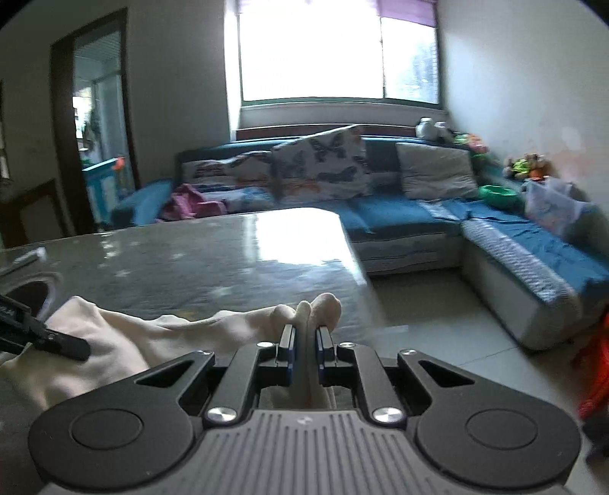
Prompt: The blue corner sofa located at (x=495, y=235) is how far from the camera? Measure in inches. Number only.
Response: 43.3

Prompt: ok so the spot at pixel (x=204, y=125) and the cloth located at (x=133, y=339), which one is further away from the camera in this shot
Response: spot at pixel (x=204, y=125)

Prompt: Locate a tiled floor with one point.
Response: (x=438, y=305)

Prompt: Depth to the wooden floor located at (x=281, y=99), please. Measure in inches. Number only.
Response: not in frame

